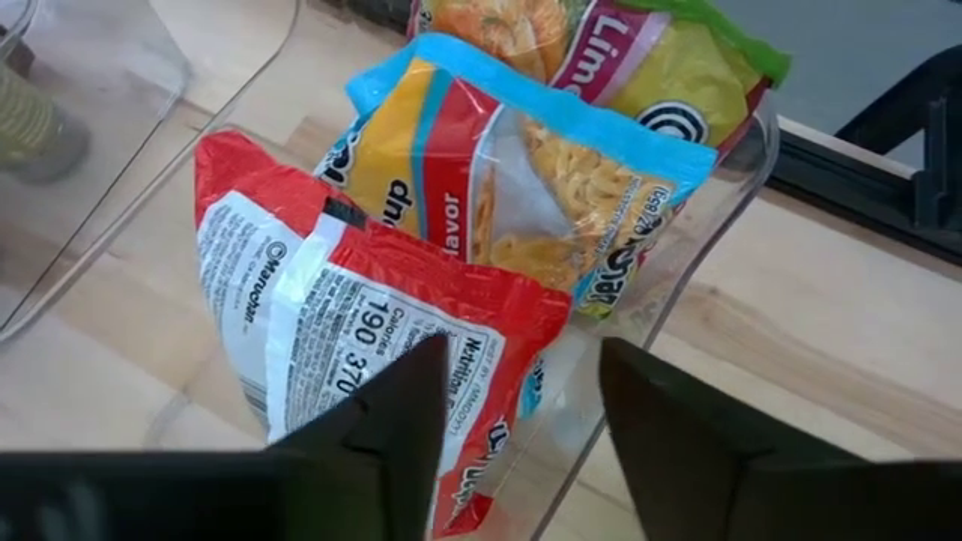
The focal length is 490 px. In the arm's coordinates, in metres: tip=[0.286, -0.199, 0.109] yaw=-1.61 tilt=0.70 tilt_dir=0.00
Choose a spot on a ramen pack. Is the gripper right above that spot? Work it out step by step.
Ramen pack: pixel (502, 170)
Spot straight below the gripper: (526, 360)
Gap right in the picture ≈ -0.005 m
Gap up in the picture ≈ 0.055 m
Picture right, in the arm's axes = (cos(yaw), sin(yaw)) = (cos(-1.61), sin(-1.61)) = (-0.039, -0.999)
Picture up, in the arm's axes = (-sin(yaw), cos(yaw)) = (0.999, -0.039)
Move = gap right × picture right + gap up × picture up = -0.005 × (-0.039, -0.999) + 0.055 × (0.999, -0.039) = (0.055, 0.003) m
Goal = tip + move = (0.286, -0.199) + (0.055, 0.003) = (0.341, -0.196) m
Distance to move = √(0.055² + 0.003²) = 0.055 m
Lined up (within 0.02 m)? 0.055 ≥ 0.02, so no
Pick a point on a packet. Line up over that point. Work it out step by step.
Packet: pixel (358, 290)
Spot straight below the gripper: (526, 360)
Gap right in the picture ≈ -0.043 m
Gap up in the picture ≈ 0.018 m
Picture right, in the arm's axes = (cos(yaw), sin(yaw)) = (cos(-1.61), sin(-1.61)) = (-0.039, -0.999)
Picture up, in the arm's axes = (-sin(yaw), cos(yaw)) = (0.999, -0.039)
Move = gap right × picture right + gap up × picture up = -0.043 × (-0.039, -0.999) + 0.018 × (0.999, -0.039) = (0.020, 0.042) m
Goal = tip + move = (0.286, -0.199) + (0.020, 0.042) = (0.306, -0.157) m
Distance to move = √(0.020² + 0.042²) = 0.047 m
Lined up to begin with (within 0.02 m)? 0.047 ≥ 0.02, so no
